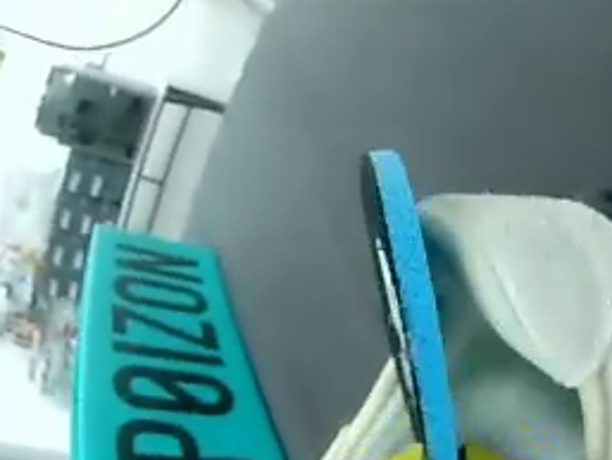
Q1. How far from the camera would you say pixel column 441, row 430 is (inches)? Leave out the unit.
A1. 4.0

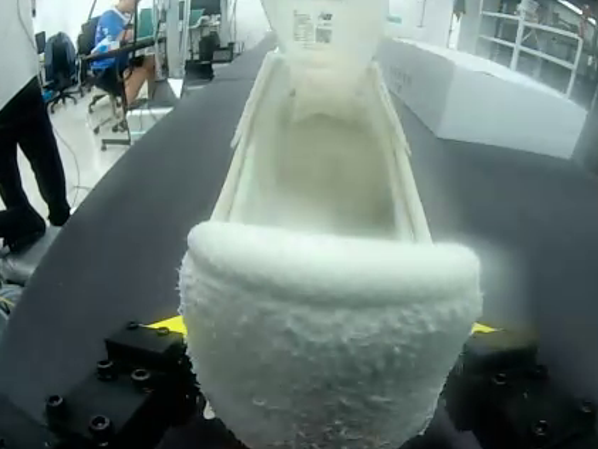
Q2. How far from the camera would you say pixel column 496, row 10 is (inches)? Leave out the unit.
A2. 121.2

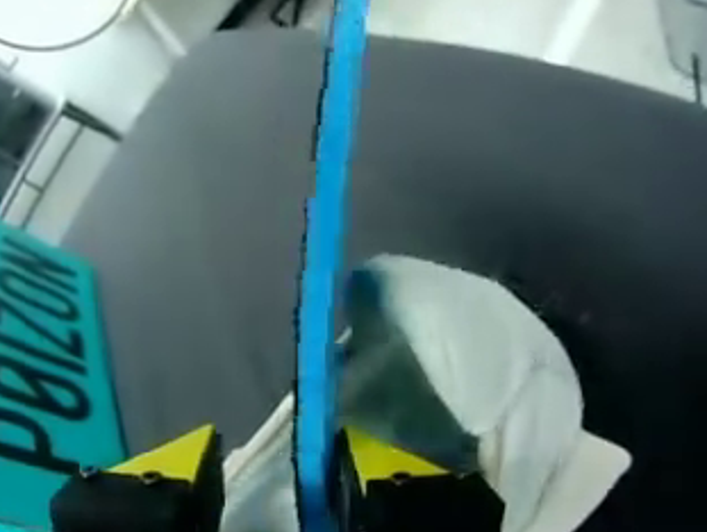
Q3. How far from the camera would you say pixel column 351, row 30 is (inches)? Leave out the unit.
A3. 4.0

